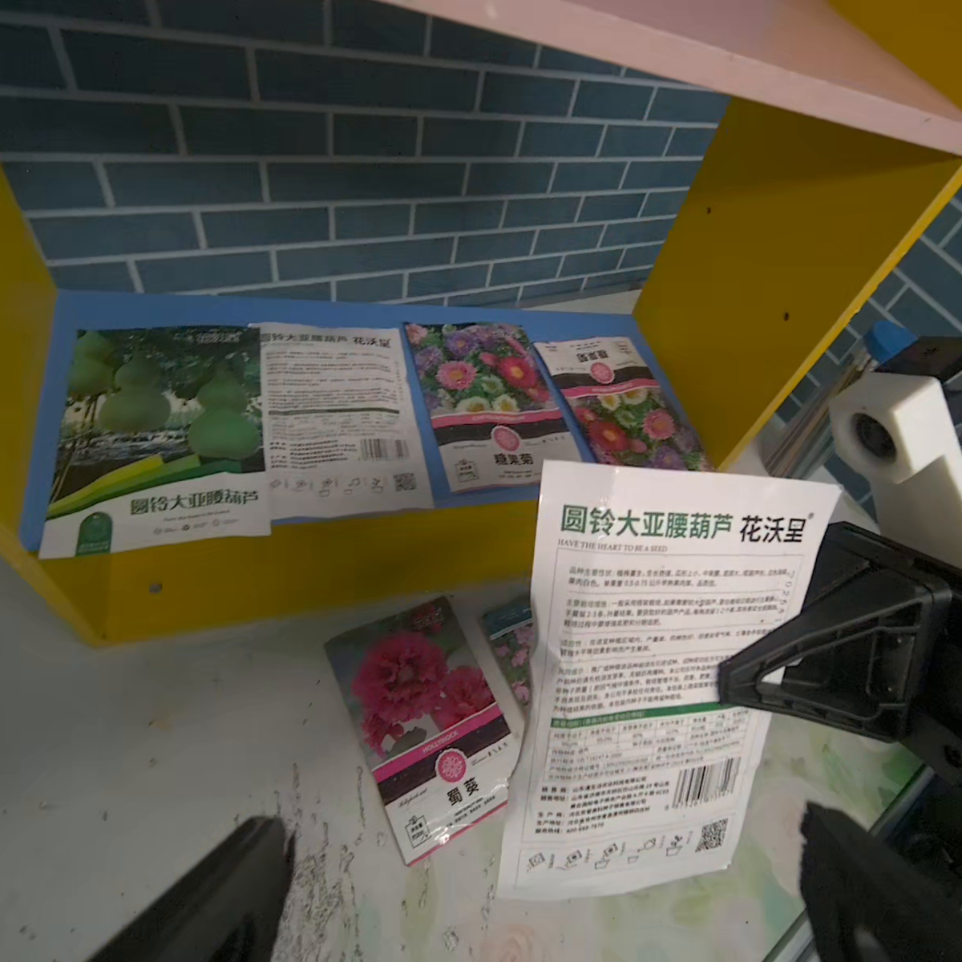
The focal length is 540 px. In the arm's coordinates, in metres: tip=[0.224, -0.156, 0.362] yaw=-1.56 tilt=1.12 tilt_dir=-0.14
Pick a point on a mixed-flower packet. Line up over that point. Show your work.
Mixed-flower packet: pixel (439, 746)
Going straight down, the gripper lands at: (393, 905)
Offset right in the picture ~ 0.021 m
Offset up in the picture ~ 0.099 m
Picture right, in the arm's axes = (cos(yaw), sin(yaw)) = (cos(-1.56), sin(-1.56)) = (0.011, -1.000)
Picture up, in the arm's axes = (-sin(yaw), cos(yaw)) = (1.000, 0.011)
Move = offset right * picture right + offset up * picture up = 0.021 * (0.011, -1.000) + 0.099 * (1.000, 0.011) = (0.099, -0.020) m
New position = tip + move = (0.224, -0.156) + (0.099, -0.020) = (0.323, -0.176) m
Length of the move = sqrt(0.099**2 + (-0.020)**2) = 0.101 m
Lined up to begin with (within 0.02 m)? 0.101 >= 0.02, so no
